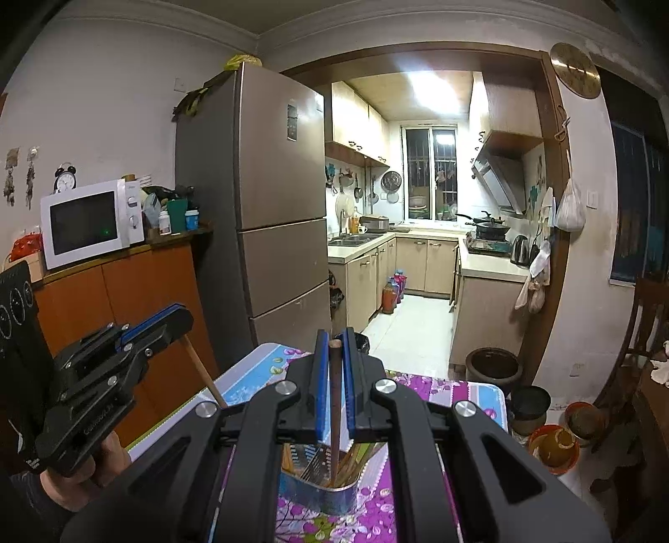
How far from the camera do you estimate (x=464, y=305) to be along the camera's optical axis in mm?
1489

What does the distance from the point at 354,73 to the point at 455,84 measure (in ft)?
3.68

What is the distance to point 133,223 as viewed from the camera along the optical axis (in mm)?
717

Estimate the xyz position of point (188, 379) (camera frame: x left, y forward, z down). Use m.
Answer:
(0.664, 0.955, 0.467)

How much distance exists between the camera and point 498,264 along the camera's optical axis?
5.044ft

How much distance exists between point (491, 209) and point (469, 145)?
0.90 m

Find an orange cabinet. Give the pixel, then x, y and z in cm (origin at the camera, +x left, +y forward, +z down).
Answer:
[121, 301], at (76.2, 67.6, 8.8)

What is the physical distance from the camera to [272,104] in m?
0.86

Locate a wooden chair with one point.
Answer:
(644, 334)

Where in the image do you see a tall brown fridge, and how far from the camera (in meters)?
(280, 201), 1.018 meters

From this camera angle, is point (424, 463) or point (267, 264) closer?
point (424, 463)

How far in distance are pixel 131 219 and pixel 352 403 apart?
1.01 m

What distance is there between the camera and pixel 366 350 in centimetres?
165.7

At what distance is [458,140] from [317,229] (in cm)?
278.5

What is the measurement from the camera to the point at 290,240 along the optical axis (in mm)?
1110

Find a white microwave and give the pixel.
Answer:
[86,224]

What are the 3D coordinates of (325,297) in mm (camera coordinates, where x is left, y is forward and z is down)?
(59, 1417, 116)

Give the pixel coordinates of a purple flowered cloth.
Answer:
(422,393)

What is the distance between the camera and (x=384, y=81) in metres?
1.80

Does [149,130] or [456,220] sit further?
[456,220]

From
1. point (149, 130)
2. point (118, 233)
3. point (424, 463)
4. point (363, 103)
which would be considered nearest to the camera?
point (424, 463)

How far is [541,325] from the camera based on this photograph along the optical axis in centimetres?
109.7
